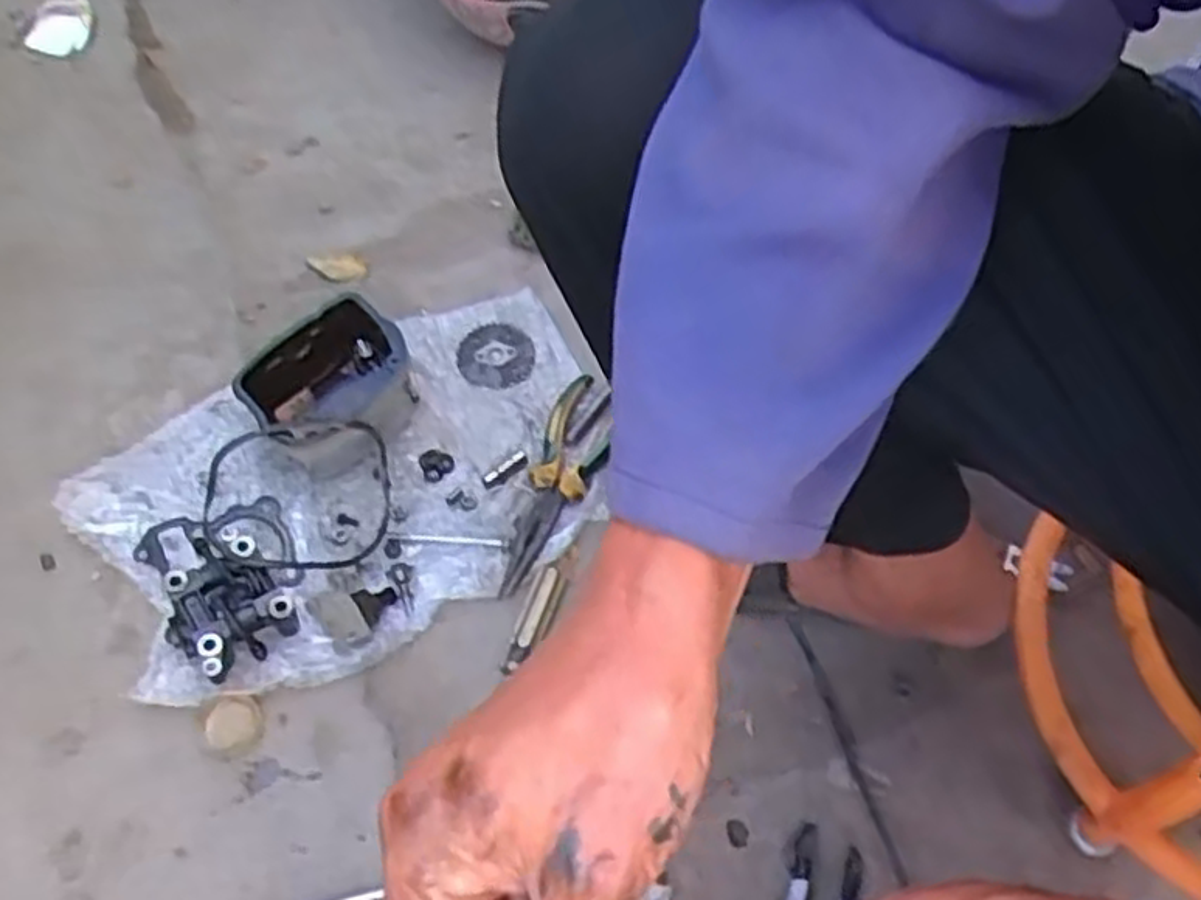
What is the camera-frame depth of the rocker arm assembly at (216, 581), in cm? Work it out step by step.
Edge pixels: (158, 523), (221, 684)
True span across the view: about 11.8 cm
Span in the image = sqrt((221 - 158)^2 + (684 - 523)^2) = 173 px
Focal length: about 1030 px
Depth = focal length * true span / span in the image = 1030 * 11.8 / 173 = 70.3 cm
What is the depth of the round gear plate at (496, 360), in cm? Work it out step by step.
Edge pixels: (456, 355), (535, 355)
True span across the view: about 6.5 cm
Span in the image = 535 - 456 = 79 px
Depth = focal length * true span / span in the image = 1030 * 6.5 / 79 = 84.7 cm
